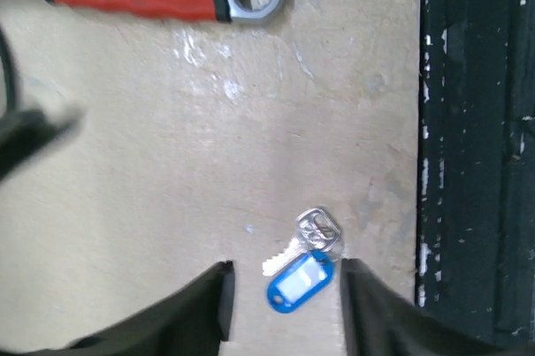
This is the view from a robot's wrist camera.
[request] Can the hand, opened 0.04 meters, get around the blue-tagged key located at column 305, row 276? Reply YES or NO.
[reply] YES
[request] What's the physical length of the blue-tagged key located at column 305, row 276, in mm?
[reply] 47 millimeters end to end.
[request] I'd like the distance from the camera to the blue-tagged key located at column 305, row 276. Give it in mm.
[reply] Close to 227 millimeters.
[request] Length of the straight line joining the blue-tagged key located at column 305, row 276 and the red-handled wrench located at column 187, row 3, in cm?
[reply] That's roughly 16.4 centimeters.
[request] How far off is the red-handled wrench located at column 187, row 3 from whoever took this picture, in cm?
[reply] I'd say 20.2 centimeters.
